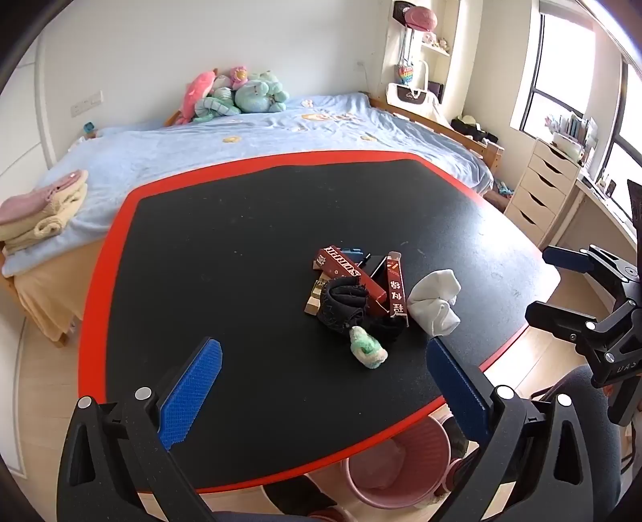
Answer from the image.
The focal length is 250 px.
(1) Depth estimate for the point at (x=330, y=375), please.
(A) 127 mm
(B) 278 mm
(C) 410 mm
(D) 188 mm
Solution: D
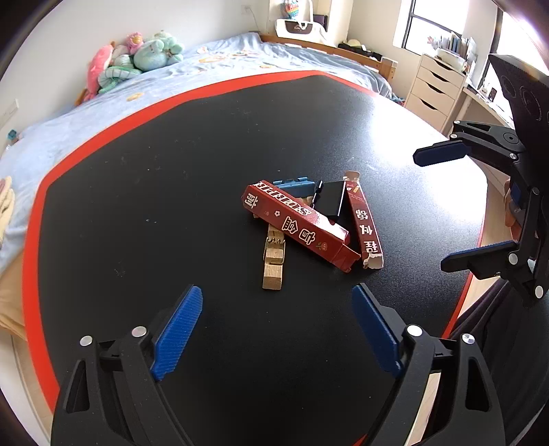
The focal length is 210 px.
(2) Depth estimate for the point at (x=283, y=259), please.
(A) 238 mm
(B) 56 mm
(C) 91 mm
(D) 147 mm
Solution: D
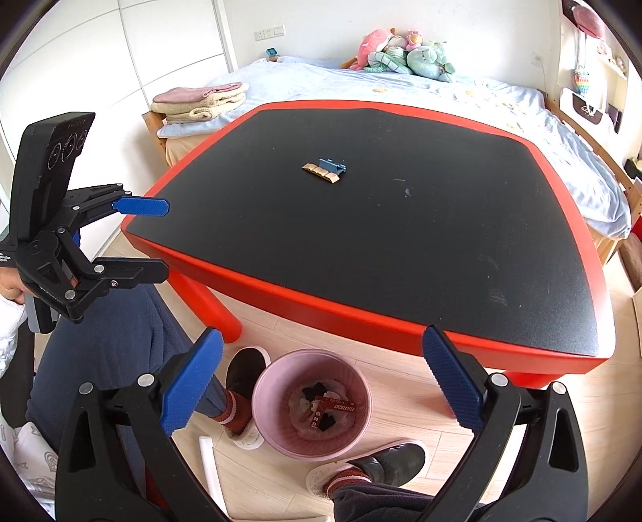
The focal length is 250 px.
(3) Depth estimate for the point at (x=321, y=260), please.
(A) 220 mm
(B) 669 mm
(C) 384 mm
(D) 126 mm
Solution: A
